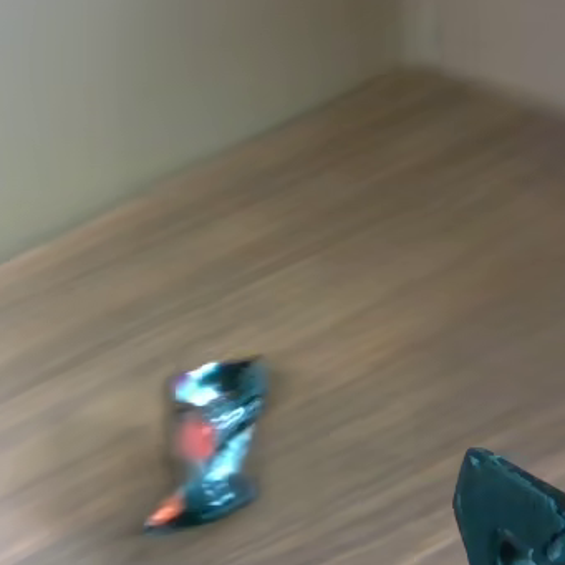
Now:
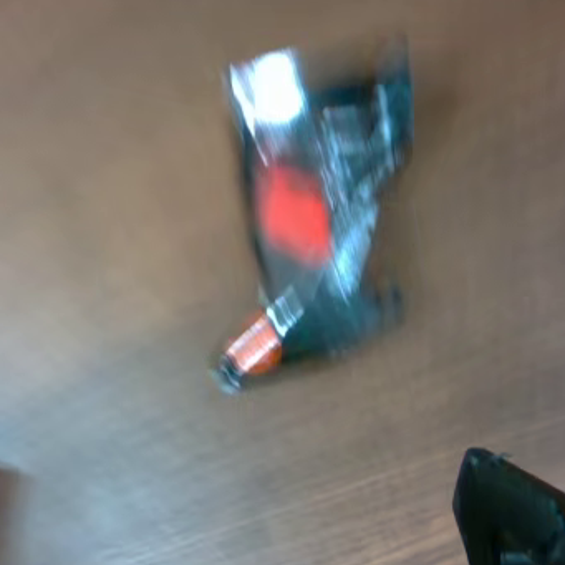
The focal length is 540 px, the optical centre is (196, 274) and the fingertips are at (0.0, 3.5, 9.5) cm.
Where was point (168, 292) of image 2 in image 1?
[107, 490]
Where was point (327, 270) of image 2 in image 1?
[211, 465]
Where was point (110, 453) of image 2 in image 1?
out of view
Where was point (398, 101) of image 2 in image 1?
[259, 376]
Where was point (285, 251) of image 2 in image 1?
[187, 456]
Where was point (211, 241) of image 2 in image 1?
[139, 460]
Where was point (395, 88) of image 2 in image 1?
[259, 374]
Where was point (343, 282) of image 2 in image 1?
[221, 472]
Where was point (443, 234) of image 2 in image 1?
[282, 448]
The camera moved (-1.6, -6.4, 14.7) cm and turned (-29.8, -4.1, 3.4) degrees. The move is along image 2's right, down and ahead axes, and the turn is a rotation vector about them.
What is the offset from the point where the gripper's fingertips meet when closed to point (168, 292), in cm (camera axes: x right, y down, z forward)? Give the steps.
Same point in image 1: (107, 490)
Lens distortion: small
With the camera's turn undone = (107, 490) rotated by (29.8, 4.1, -3.4) degrees = (155, 201)
Parallax in y = 201 - 292 = -91 px
Pixels from centre = 201 - 274 = -73 px
Depth = (focal length × move down - pixels from centre × move ahead) / parallax = (540 × (-6.4) - (-73) × 14.7) / (-91) = (-3456 - (-1073.1)) / (-91) = -2382.9 / (-91) = 26.2 cm
Right of the camera = (x - centre x) × depth / focal length = (168 - 196) × 26.2 / 540 = -1.4 cm
Down from the camera = (y - centre y) × depth / focal length = (292 - 274) × 26.2 / 540 = 0.9 cm
From the fingertips = (right, down, depth) - fingertips = (-1.4, 0.9, 26.2) - (0.0, 3.5, 9.5) = (-1.4, -2.6, 16.7) cm
Between the fingers? no
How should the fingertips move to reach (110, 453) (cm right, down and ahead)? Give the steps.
Same point in image 1: out of view, so can't triangulate
Depth ≈ 24.7 cm
Right of the camera = (x - centre x) × depth / focal length = (110 - 196) × 24.7 / 540 = -3.9 cm
Down from the camera = (y - centre y) × depth / focal length = (453 - 274) × 24.7 / 540 = 8.2 cm
From the fingertips = (right, down, depth) - fingertips = (-3.9, 8.2, 24.7) - (0.0, 3.5, 9.5) = (-3.9, 4.7, 15.2) cm
Between the fingers? no
